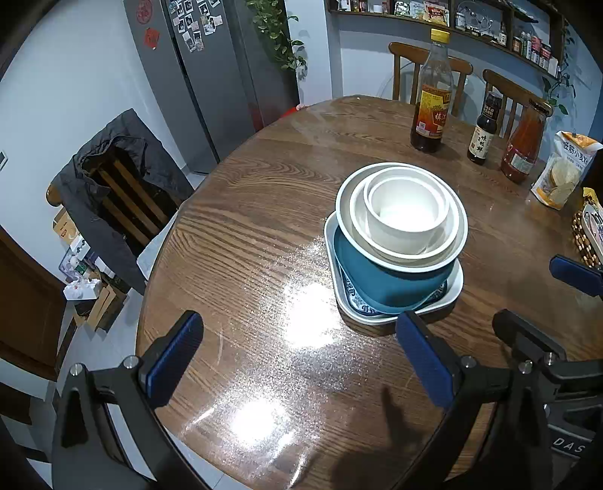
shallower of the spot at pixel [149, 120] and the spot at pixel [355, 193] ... The spot at pixel [355, 193]
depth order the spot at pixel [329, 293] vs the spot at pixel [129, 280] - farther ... The spot at pixel [129, 280]
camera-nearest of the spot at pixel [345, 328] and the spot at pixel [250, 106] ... The spot at pixel [345, 328]
